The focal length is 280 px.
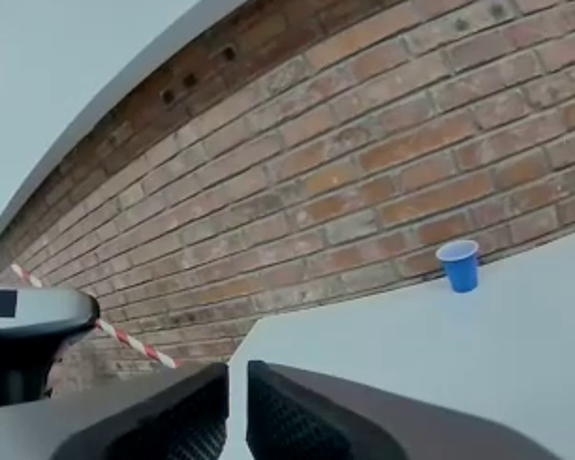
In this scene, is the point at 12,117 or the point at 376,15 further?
the point at 12,117

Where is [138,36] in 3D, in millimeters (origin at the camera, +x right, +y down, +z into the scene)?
(-307, -422, 484)

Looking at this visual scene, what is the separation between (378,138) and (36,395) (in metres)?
0.646

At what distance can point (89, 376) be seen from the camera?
49.51 inches

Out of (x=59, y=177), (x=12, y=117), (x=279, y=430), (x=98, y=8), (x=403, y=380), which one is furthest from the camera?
(x=59, y=177)

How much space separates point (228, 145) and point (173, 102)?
20.0cm

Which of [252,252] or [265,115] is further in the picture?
[252,252]

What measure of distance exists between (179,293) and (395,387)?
0.678 metres

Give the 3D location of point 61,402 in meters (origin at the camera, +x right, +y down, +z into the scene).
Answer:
(-0.060, 0.049, 0.056)

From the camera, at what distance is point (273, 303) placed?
749 millimetres

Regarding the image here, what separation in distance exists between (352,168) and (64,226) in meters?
1.092

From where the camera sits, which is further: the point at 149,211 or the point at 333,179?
the point at 149,211

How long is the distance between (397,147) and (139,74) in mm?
616

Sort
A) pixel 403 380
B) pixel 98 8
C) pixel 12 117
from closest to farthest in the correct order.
pixel 403 380 < pixel 98 8 < pixel 12 117

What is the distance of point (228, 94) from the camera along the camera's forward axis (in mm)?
625

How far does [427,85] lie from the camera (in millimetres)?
518

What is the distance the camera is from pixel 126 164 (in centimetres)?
76.0

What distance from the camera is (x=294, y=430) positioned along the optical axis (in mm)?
78

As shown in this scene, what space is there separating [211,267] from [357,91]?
0.578 m

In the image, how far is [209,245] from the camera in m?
0.755

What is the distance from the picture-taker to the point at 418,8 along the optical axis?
0.475 meters

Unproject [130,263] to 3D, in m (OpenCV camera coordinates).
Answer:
(-0.532, 0.120, 0.874)

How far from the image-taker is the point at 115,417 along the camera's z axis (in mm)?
57
